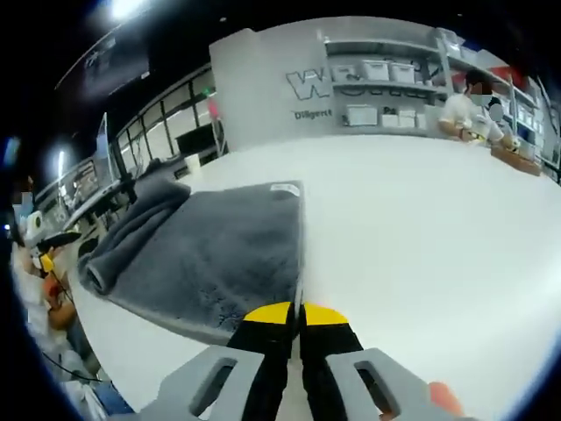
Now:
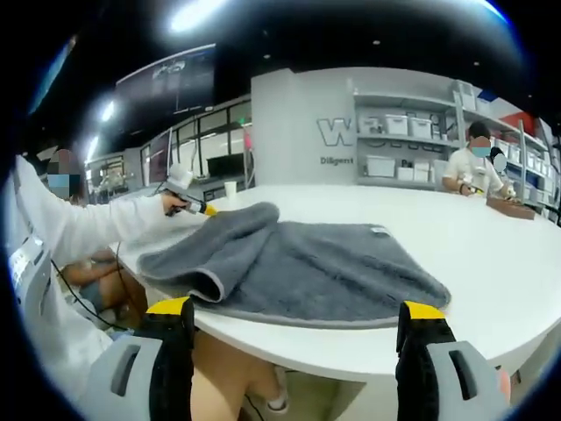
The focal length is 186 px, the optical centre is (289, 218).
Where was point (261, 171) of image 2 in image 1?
[232, 138]
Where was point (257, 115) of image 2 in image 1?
[220, 82]
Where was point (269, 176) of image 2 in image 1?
[241, 142]
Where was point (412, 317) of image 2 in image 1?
on the gripper
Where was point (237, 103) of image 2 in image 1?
[199, 74]
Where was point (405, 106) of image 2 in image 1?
[383, 53]
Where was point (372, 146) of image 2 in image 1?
[350, 94]
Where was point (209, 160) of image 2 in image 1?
[177, 139]
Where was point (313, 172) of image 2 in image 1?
[288, 129]
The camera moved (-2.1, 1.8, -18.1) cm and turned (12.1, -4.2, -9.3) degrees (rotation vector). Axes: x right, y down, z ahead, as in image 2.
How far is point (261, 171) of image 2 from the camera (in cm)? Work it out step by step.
Same point in image 1: (232, 138)
Lens distortion: too large to triangulate
Estimated depth ≈ 305.2 cm
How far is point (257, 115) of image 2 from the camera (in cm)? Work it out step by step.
Same point in image 1: (220, 82)
Lens distortion: too large to triangulate
Estimated depth ≈ 277.6 cm
